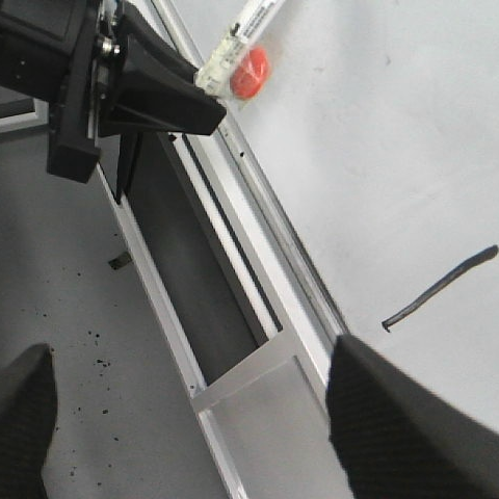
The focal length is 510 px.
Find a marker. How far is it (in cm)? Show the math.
Position in the image: (212, 78)
Edge pixels: (227, 34), (249, 49)
Apparent size = sqrt((249 - 227)^2 + (49 - 34)^2) = 27 px
Actual size: about 1.4 cm
Distance = focal length * actual size / apparent size = 510 * 1.4 / 27 = 26.4 cm
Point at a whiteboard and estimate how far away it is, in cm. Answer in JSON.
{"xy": [384, 129], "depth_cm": 23.0}
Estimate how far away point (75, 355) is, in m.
1.077
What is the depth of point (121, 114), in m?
0.262
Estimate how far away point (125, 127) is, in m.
0.271
